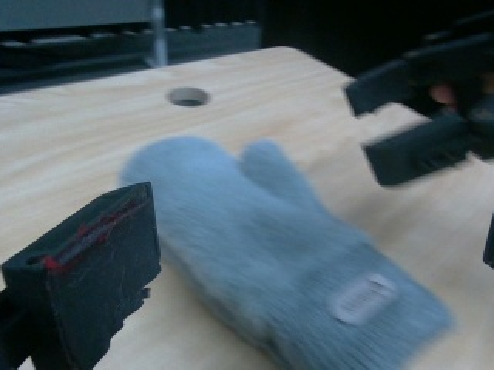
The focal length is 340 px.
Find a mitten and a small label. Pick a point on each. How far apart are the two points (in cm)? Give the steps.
Mitten: pixel (286, 272), depth ≈ 17.4 cm
Small label: pixel (368, 295), depth ≈ 16.4 cm
Difference across the image ≈ 4.1 cm
Depth difference = 17.4 - 16.4 = 1.0 cm
Total distance = √(difference across the image² + depth difference²) = √(4.1² + 1.0²) = 4.2 cm
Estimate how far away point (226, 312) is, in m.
0.183
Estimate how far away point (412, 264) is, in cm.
26.6
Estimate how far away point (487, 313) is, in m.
0.242
